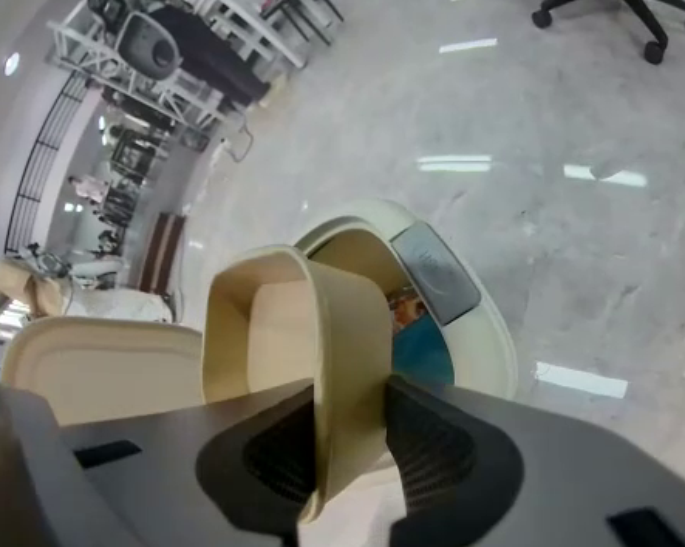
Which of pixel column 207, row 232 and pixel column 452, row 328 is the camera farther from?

Pixel column 207, row 232 sits farther back.

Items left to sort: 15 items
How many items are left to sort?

15 items

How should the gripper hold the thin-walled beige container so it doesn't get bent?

Gently, without squeezing hard.

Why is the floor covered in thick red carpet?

It isn't; the floor is shiny and grey.

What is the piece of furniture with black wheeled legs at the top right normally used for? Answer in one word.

Sitting

